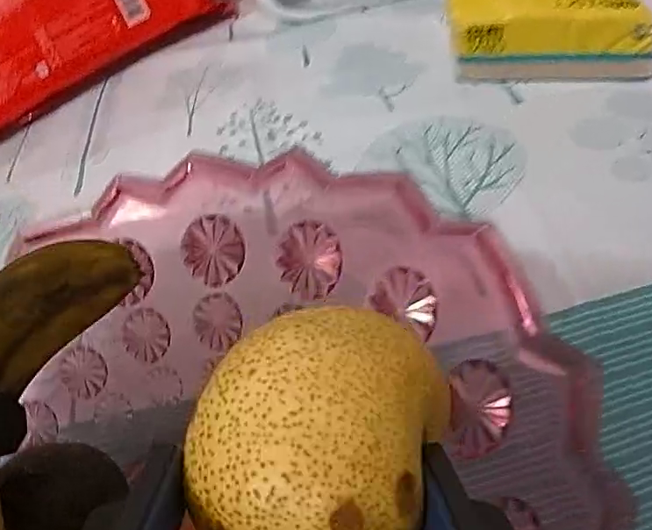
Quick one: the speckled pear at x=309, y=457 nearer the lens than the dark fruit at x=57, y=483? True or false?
True

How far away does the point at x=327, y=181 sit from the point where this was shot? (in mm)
196

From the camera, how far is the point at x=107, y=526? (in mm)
83

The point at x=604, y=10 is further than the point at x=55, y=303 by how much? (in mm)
127

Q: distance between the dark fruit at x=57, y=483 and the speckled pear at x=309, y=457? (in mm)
116

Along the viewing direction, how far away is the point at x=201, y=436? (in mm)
103

